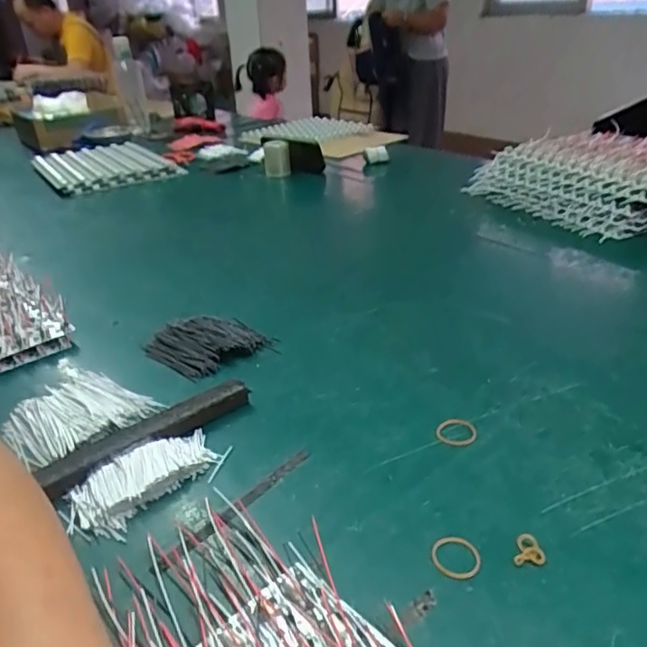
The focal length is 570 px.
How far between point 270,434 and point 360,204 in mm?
975

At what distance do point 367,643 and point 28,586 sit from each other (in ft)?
0.584

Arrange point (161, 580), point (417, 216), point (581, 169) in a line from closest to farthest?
1. point (161, 580)
2. point (581, 169)
3. point (417, 216)

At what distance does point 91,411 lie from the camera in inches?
19.13

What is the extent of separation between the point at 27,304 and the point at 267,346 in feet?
0.979

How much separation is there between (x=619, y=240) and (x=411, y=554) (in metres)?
0.659

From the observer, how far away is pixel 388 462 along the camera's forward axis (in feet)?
1.438

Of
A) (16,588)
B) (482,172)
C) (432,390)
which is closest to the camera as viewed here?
(16,588)

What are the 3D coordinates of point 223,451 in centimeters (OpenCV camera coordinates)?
(-8.0, 10.3, 45.8)

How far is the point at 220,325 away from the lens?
0.604m

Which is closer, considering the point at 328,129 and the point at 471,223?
the point at 471,223

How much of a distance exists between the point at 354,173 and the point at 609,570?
1.068 m

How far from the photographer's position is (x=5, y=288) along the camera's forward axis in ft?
2.297

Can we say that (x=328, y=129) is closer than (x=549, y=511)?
No

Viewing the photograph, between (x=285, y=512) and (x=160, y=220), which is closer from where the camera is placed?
(x=285, y=512)

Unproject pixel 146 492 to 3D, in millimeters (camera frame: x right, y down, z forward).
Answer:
(-126, 120, 407)

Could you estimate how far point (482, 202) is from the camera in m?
1.002

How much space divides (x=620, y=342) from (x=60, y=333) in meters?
0.590

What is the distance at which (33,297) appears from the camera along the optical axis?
0.675 metres

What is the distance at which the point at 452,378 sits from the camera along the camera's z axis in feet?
1.750

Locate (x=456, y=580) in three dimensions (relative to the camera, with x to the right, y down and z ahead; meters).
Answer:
(0.080, 0.155, 0.345)

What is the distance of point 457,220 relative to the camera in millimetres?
967

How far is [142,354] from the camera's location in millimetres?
592
